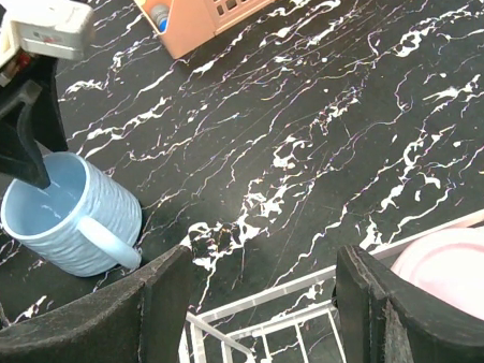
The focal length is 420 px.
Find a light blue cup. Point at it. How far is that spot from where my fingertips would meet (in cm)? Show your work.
Where the fingertips would meet: at (264, 252), depth ≈ 14.9 cm
Light blue cup: at (79, 222), depth ≈ 36.5 cm
Ahead = object depth - fingertip depth = 36.5 - 14.9 = 21.6 cm
Right of the fingertips ≈ -17.2 cm
Down from the fingertips ≈ -0.1 cm
Distance = √(ahead² + right² + down²) = √(21.6² + (-17.2)² + (-0.1)²) = 27.6 cm
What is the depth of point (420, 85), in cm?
44.9
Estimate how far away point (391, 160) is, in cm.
41.3
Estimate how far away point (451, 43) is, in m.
0.467
